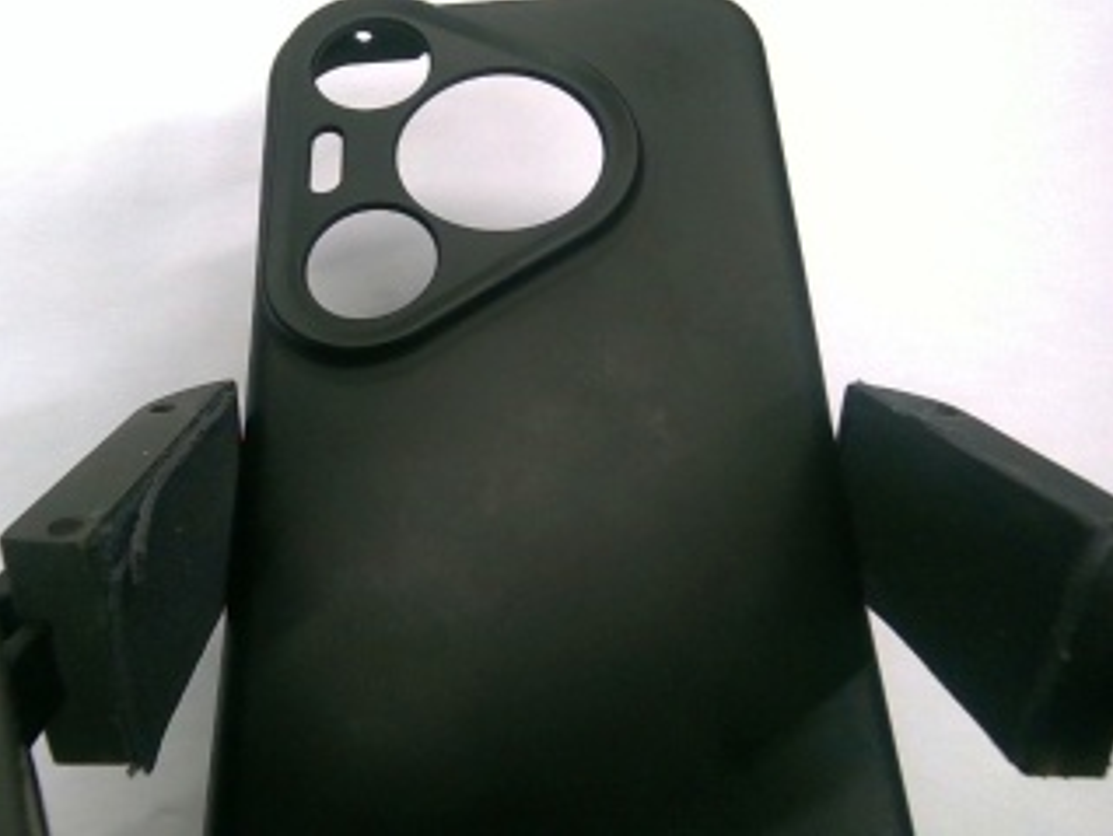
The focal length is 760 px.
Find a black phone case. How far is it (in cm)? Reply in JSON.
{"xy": [547, 634], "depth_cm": 8.0}
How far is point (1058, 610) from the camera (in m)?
0.062
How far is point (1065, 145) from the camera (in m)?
0.213
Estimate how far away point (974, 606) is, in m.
0.071
